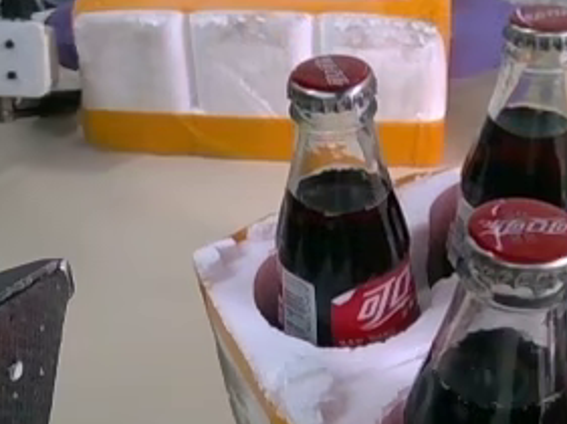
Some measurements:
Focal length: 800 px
Estimate, in the real 3D scene, the distance from the surface at (19, 418) to the surface at (559, 336).
Answer: ~14.2 centimetres
Are the camera and the surface at (303, 45) separated by more than 79 centimetres? (yes/no)
Answer: no
Estimate depth: the surface at (509, 97).
Answer: ~29.2 centimetres
